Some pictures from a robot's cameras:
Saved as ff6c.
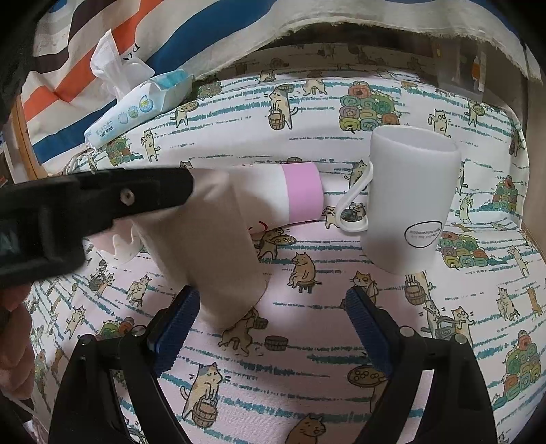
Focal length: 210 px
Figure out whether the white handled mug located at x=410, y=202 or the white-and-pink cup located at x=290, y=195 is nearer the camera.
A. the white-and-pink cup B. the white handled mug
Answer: B
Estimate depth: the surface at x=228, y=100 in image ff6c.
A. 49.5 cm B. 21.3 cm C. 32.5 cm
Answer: B
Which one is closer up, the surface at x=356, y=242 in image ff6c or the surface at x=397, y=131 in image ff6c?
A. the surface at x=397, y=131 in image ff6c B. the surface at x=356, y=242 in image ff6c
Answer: A
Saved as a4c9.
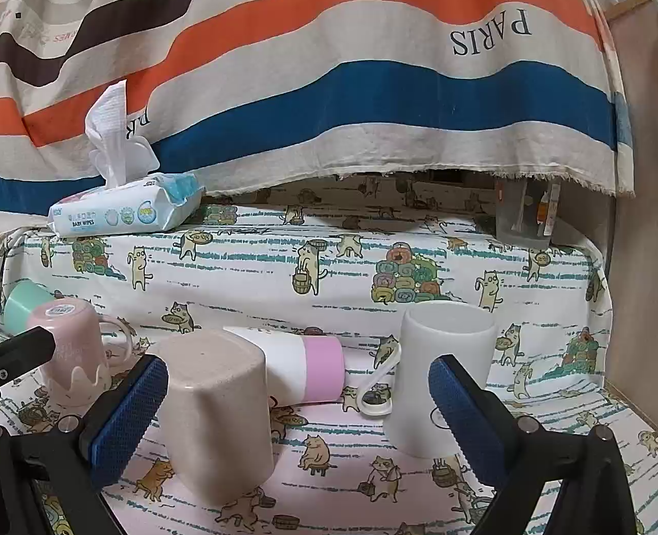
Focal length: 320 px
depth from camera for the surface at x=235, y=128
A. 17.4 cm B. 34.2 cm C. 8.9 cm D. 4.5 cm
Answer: B
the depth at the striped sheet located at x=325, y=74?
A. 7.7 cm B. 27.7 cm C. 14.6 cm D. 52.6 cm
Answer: B
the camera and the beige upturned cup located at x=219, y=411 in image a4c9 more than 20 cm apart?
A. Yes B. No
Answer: B
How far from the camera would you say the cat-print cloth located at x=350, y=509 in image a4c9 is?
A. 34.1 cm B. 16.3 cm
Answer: B
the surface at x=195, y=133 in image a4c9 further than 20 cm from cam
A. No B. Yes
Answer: B
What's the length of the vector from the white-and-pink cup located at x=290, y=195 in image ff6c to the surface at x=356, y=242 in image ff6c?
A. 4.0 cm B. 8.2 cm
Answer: B
